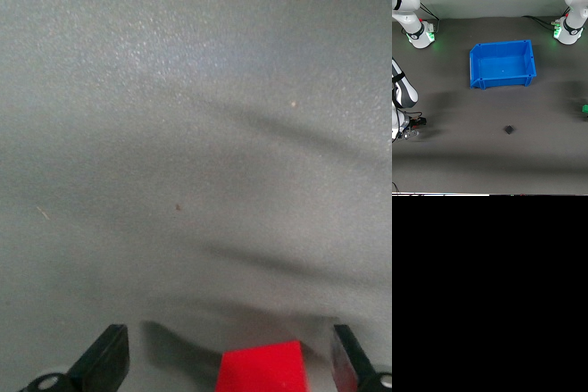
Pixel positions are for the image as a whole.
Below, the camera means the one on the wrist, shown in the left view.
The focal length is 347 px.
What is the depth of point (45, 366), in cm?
16.2
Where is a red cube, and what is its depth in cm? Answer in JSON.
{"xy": [263, 385], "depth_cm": 13.2}
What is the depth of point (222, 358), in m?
0.151
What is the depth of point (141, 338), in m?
0.156
